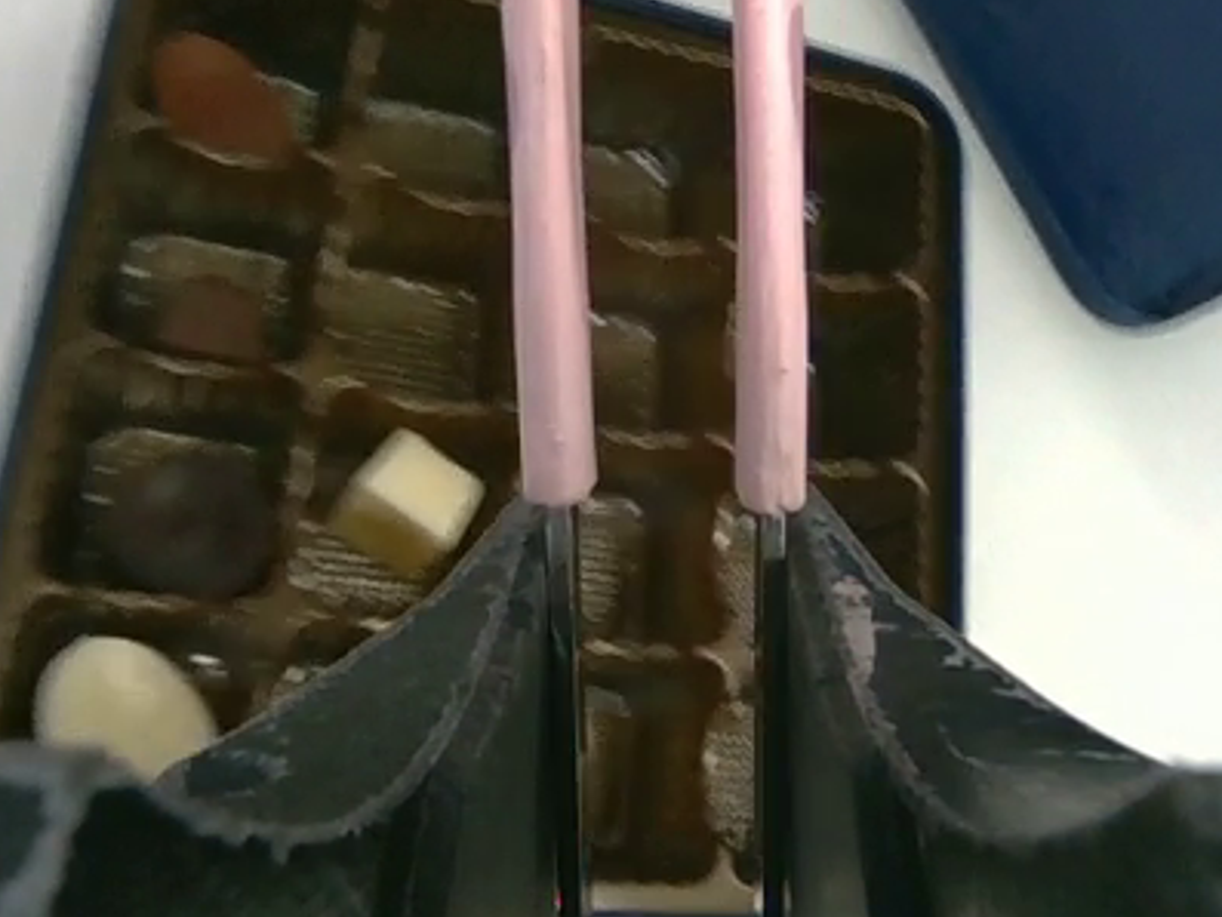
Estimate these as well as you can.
* **depth at the tray at pixel (346, 229):** 26.7 cm
* **required jaw opening for the round brown chocolate at pixel (192, 521):** 3.2 cm
* **the tray at pixel (346, 229) distance from the round brown chocolate at pixel (192, 521):** 6.4 cm
